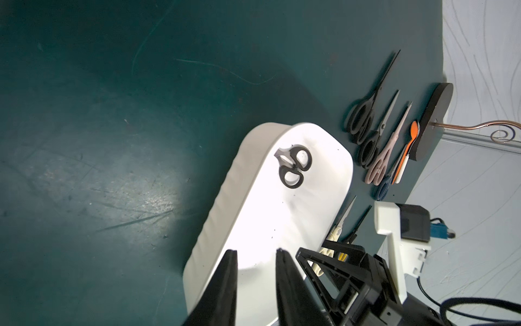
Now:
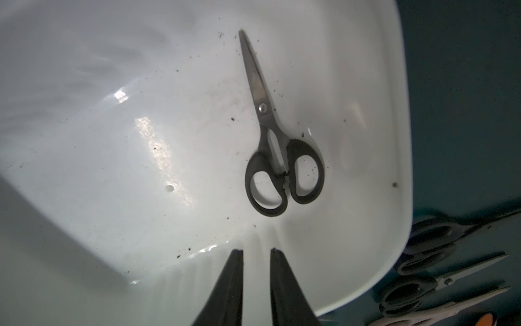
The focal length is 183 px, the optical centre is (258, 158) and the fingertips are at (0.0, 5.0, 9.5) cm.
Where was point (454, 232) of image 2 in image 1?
[368, 104]
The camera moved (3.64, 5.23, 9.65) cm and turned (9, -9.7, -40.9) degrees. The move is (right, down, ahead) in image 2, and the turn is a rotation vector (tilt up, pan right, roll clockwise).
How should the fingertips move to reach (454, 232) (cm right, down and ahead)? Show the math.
Match in image 1: (368, 104)
Lens distortion: small, but non-square pixels can throw off triangulation
Estimated depth ≈ 18.3 cm
Right of the camera ≈ 19.8 cm
Down from the camera ≈ 7.0 cm
Offset = (right, down, depth) − fingertips = (19.8, 7.0, 18.3) − (0.0, 5.0, 9.5) = (19.8, 2.0, 8.8) cm
Would closing now pinch that exact spot? no
